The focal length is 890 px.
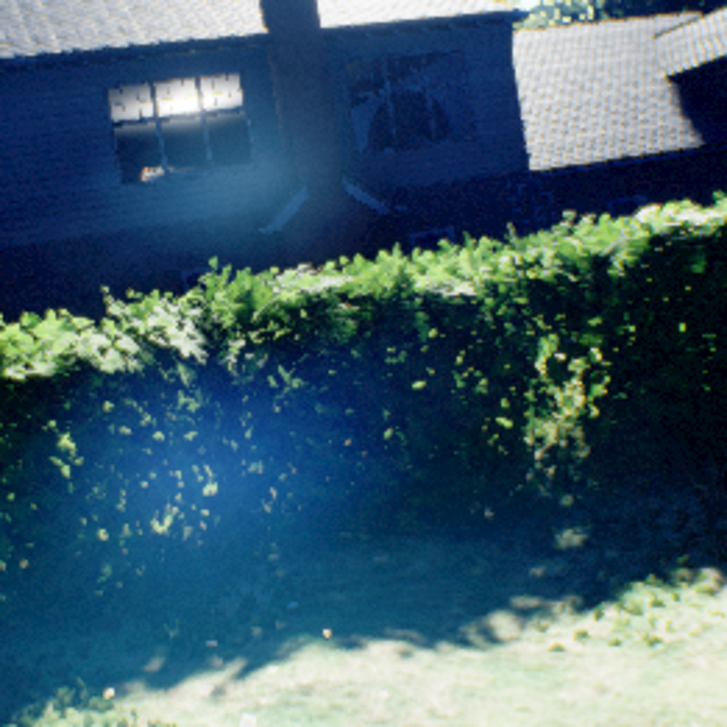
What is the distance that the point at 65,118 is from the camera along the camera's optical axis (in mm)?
16000

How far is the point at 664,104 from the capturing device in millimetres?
23146

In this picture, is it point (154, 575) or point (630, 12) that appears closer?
point (154, 575)

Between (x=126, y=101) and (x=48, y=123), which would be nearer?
(x=48, y=123)

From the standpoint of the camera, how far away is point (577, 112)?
22.3 metres

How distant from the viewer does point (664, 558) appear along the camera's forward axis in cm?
738

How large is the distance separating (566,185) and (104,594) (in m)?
16.1

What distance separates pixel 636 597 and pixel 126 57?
1350 cm

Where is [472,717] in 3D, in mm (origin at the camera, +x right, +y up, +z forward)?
(537, -1898, 5138)

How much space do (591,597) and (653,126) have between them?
17.8 m

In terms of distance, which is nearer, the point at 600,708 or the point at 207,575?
the point at 600,708

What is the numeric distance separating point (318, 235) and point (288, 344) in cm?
1000

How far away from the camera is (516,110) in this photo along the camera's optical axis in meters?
19.9

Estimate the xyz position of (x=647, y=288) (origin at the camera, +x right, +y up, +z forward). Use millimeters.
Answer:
(2707, 790, 9317)

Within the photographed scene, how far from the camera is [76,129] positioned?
16107 mm

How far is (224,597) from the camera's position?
22.8ft

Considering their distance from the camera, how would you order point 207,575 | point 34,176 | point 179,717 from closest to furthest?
point 179,717
point 207,575
point 34,176

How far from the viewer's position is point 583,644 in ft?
20.3

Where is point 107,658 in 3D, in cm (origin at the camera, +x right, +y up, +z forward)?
(-181, -202, 611)

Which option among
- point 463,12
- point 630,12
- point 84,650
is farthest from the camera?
point 630,12

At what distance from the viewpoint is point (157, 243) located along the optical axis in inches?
664

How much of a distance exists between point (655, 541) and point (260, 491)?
3290 millimetres

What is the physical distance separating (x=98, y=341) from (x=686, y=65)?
21009mm
